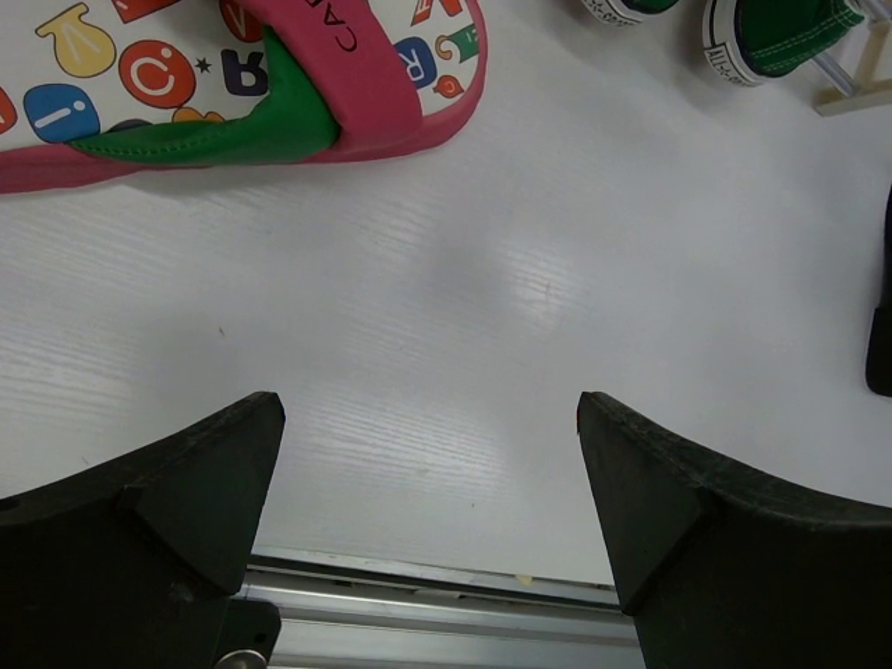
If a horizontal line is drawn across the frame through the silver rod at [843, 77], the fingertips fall below it.
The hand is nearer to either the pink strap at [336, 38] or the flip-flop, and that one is the pink strap.
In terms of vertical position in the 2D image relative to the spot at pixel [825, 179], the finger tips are further down.
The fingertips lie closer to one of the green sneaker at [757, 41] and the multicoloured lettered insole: the multicoloured lettered insole.
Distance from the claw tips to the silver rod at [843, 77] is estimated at 413 mm.
